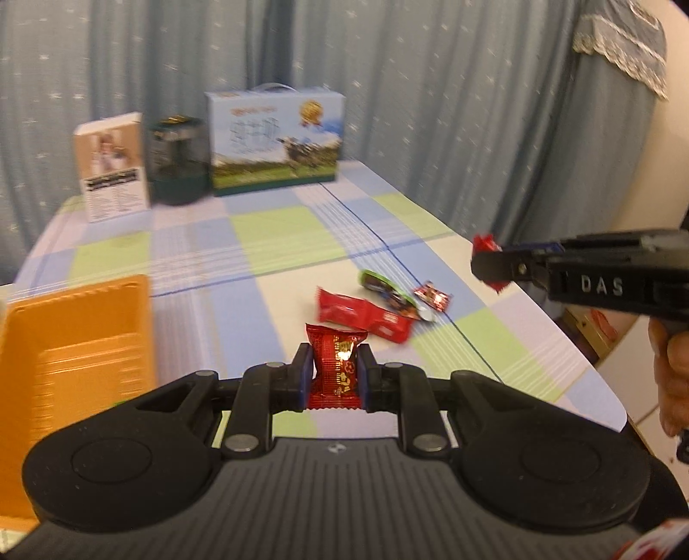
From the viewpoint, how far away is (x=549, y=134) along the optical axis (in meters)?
1.109

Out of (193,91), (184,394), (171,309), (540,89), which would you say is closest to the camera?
(184,394)

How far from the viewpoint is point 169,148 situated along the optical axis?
0.504m

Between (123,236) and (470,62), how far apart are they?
1145 millimetres

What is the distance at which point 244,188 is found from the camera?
62.4cm

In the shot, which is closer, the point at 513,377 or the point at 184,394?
the point at 184,394

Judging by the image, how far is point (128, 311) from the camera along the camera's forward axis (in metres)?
0.315

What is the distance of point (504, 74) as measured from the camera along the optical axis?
90.6cm

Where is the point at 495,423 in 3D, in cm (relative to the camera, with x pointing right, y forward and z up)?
(3.7, 6.3, -3.5)

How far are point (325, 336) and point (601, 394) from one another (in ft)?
1.406

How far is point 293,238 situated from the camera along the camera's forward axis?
520 mm

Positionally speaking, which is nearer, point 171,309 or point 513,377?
point 513,377

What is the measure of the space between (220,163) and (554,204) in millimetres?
1247

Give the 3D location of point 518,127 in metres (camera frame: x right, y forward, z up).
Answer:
(0.694, 0.998, 0.555)

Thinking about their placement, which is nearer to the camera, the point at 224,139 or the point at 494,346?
the point at 494,346

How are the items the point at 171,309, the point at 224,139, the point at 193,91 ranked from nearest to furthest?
the point at 171,309 → the point at 224,139 → the point at 193,91

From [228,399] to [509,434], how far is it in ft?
0.258

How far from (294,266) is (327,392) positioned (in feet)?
1.114

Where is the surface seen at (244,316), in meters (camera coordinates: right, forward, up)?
(-0.112, 0.378, -0.054)

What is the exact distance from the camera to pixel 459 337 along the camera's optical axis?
386mm

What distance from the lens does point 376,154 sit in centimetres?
95.7

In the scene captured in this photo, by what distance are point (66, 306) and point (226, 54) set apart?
59.8cm

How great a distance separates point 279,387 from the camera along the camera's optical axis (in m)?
0.097
